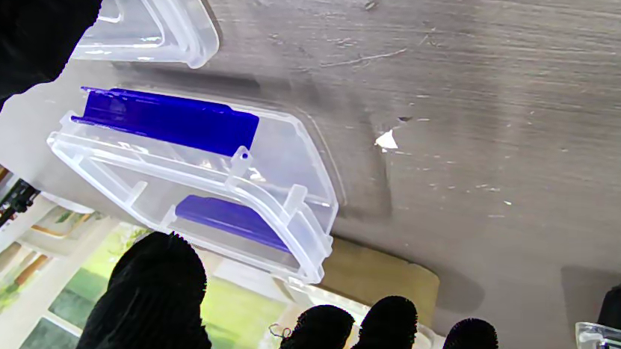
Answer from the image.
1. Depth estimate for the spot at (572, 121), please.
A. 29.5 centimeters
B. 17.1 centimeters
B
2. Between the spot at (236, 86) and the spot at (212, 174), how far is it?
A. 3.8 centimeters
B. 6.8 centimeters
B
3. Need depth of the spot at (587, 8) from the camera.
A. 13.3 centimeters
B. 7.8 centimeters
A
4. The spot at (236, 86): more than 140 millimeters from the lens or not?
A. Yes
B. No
A
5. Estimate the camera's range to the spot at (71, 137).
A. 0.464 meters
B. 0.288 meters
B
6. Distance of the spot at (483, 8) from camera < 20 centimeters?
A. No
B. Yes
B
